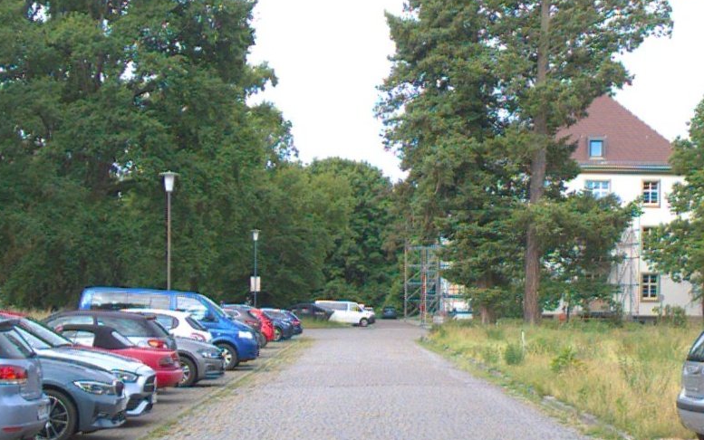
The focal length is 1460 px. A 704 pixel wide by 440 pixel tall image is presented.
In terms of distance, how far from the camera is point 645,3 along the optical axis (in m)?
74.4

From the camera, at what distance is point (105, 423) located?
16740 millimetres

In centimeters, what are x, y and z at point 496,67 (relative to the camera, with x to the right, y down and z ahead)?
(762, -762, 7740)

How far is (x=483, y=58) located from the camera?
255 ft

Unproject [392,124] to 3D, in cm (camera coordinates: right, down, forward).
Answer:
(221, -485, 7879)

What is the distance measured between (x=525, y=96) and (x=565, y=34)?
469 cm

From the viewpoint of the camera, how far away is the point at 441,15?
3047 inches

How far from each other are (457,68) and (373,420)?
5683 cm

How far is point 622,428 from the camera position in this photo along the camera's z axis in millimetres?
19142

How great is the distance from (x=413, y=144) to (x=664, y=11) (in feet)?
47.7

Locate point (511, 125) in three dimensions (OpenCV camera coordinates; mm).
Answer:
(8364, -4721, 76703)

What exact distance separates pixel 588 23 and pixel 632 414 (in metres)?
57.3

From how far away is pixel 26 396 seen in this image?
14442 mm

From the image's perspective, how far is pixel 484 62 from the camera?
77.2 metres

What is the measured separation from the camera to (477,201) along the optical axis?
3130 inches

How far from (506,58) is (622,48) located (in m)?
6.26

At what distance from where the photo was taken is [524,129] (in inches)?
3032
